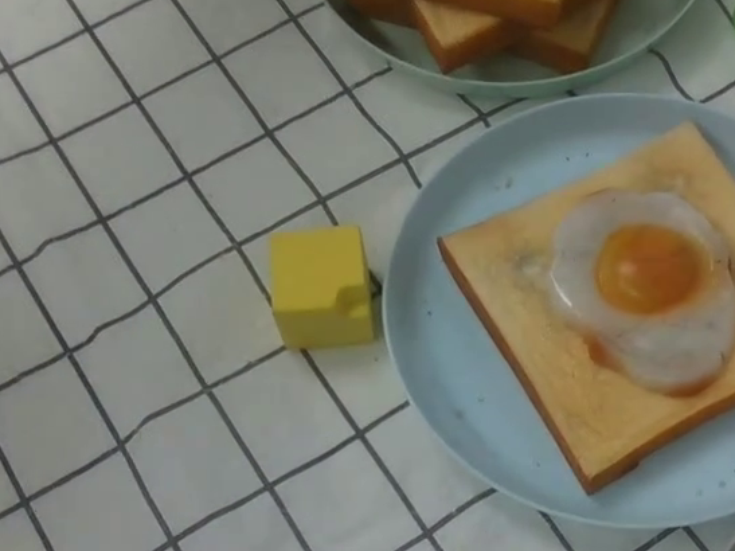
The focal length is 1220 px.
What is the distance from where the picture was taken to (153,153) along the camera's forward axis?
0.544 meters

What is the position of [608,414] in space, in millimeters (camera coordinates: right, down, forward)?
(88, 51, 440)

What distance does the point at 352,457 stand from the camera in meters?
0.461

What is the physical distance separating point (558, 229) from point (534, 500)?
110 mm

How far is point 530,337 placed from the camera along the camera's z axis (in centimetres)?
46.0

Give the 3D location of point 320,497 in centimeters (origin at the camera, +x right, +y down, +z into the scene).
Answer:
(-1.8, 8.3, 45.3)

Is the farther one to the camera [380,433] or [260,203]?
[260,203]

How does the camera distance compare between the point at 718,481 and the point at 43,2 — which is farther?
the point at 43,2

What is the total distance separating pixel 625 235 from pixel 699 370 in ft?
0.201

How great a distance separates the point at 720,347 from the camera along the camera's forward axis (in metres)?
0.441

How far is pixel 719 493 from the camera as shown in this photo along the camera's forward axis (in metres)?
0.433

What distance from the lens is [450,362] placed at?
47.6cm

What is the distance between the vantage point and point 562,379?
0.449 meters

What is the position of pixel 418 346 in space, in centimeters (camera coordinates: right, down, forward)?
(2.0, 2.8, 47.7)

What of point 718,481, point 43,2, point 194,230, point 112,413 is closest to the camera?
point 718,481

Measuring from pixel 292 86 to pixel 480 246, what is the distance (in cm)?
12.8

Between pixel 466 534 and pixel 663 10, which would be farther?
pixel 663 10

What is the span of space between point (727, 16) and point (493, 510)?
0.255 metres

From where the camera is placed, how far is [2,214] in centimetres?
53.6

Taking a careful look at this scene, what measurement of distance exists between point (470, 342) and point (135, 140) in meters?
0.179

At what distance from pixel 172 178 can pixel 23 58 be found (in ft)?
0.334

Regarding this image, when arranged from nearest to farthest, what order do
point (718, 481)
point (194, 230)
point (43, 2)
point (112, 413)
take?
point (718, 481) < point (112, 413) < point (194, 230) < point (43, 2)

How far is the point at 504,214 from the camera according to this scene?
489mm
